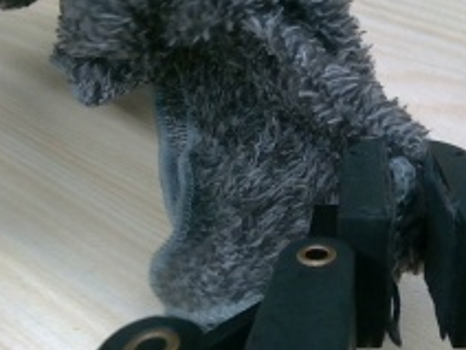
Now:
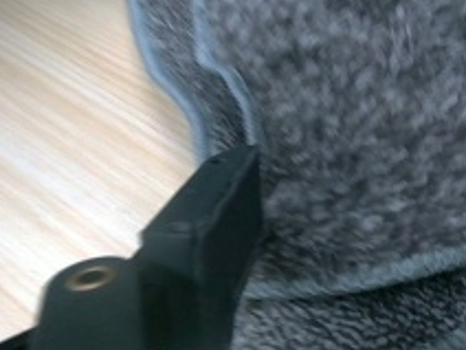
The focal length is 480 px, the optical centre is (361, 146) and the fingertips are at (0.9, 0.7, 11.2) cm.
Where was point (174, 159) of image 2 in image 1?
[130, 233]
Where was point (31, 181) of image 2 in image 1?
[18, 252]
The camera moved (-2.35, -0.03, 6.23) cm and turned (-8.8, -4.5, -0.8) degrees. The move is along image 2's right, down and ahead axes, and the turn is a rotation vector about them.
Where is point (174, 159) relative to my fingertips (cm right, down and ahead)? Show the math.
Match in image 1: (130, 233)
Lens distortion: small
Corrected for the turn = (130, 233) rotated by (8.8, 4.5, 0.8) degrees = (177, 154)
Disparity in y = 154 - 159 = -5 px, too small to triangulate
Depth by eye: about 14.5 cm
Right of the camera = (x - centre x) * depth / focal length = (174 - 361) * 14.5 / 480 = -5.6 cm
Down from the camera = (y - centre y) * depth / focal length = (159 - 146) * 14.5 / 480 = 0.4 cm
Offset = (right, down, depth) - fingertips = (-5.6, 0.4, 14.5) - (0.9, 0.7, 11.2) = (-6.5, -0.3, 3.3) cm
Between the fingers? no
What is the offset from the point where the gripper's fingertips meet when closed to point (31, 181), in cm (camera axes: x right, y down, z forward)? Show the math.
Match in image 1: (18, 252)
Lens distortion: small
Corrected for the turn = (18, 252) rotated by (8.8, 4.5, 0.8) degrees = (77, 169)
Disparity in x = 77 - 31 = 46 px
Pixels from centre = 77 - 361 = -284 px
Depth = (focal length * move right - pixels from centre * move ahead) / disparity = (480 * (-2.35) - (-284) * 6.23) / 46 = (-1128 - (-1769.32)) / 46 = 641.32 / 46 = 13.9 cm
Right of the camera = (x - centre x) * depth / focal length = (31 - 361) * 13.9 / 480 = -9.6 cm
Down from the camera = (y - centre y) * depth / focal length = (181 - 146) * 13.9 / 480 = 1.0 cm
Offset = (right, down, depth) - fingertips = (-9.6, 1.0, 13.9) - (0.9, 0.7, 11.2) = (-10.5, 0.3, 2.7) cm
Between the fingers? no
